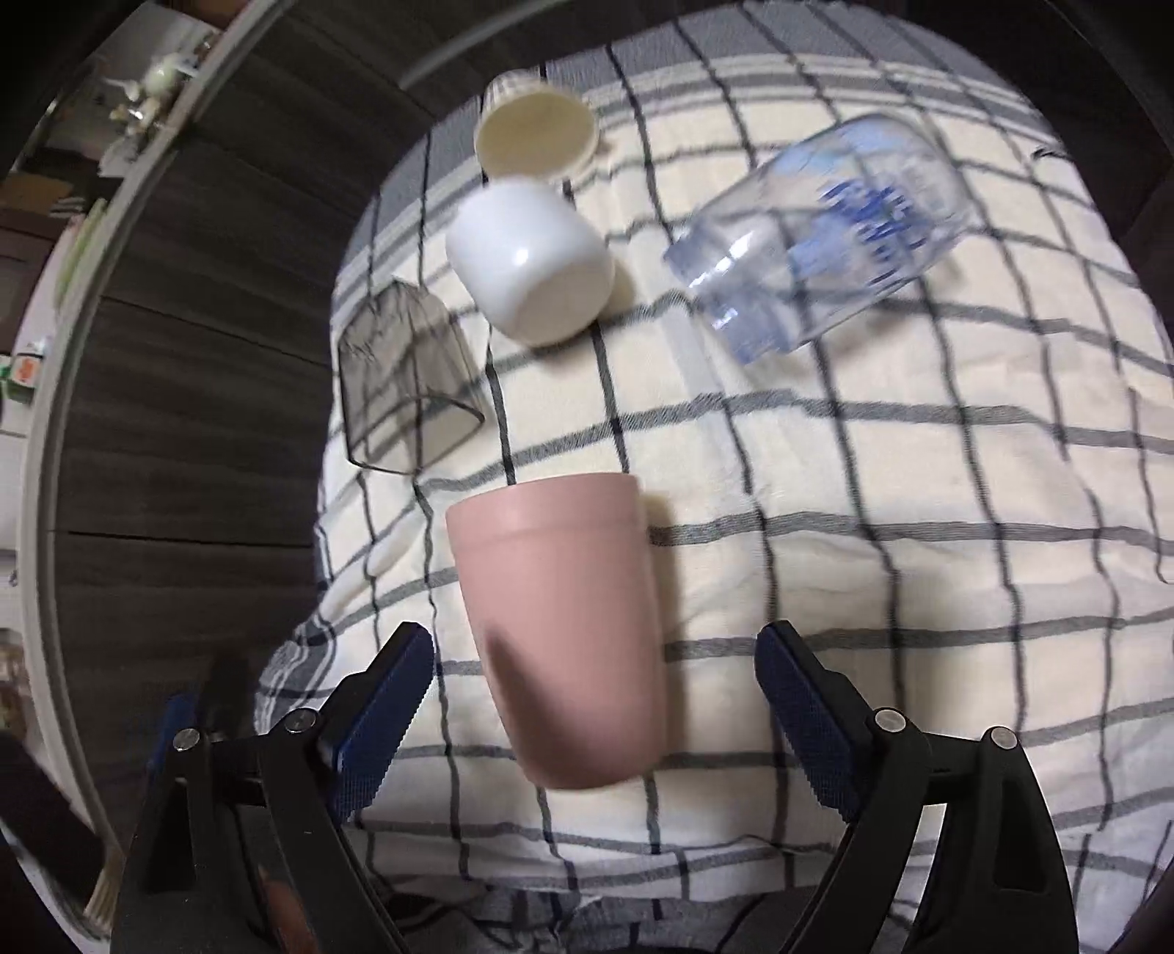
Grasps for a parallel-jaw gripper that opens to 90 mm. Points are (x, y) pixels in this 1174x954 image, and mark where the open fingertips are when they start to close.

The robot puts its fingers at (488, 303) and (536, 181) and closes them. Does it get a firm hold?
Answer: No

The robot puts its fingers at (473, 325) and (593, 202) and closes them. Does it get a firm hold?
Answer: Yes

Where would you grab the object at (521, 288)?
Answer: [[465, 318], [603, 205]]

